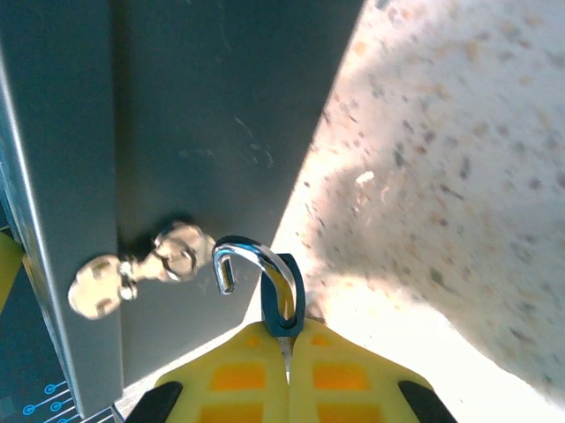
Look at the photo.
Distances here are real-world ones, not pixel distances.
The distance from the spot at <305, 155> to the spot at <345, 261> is 1.4 inches.
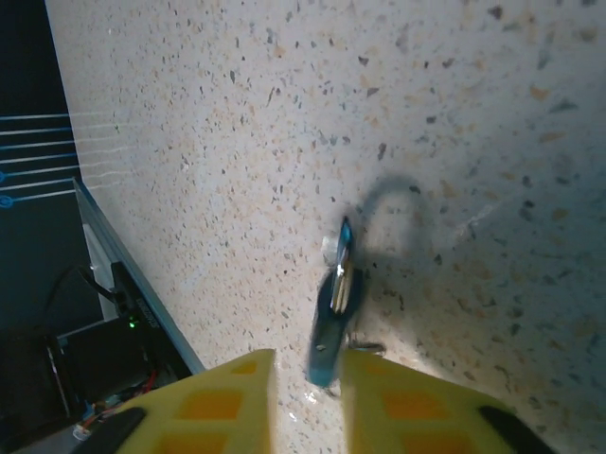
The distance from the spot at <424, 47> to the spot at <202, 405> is 3.3 inches.
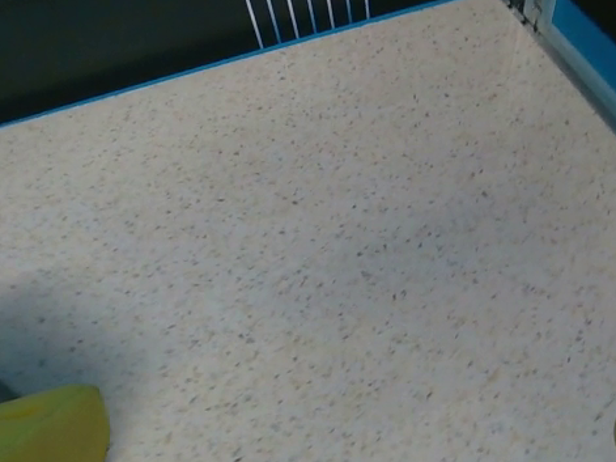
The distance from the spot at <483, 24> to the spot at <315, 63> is 6.3 inches.
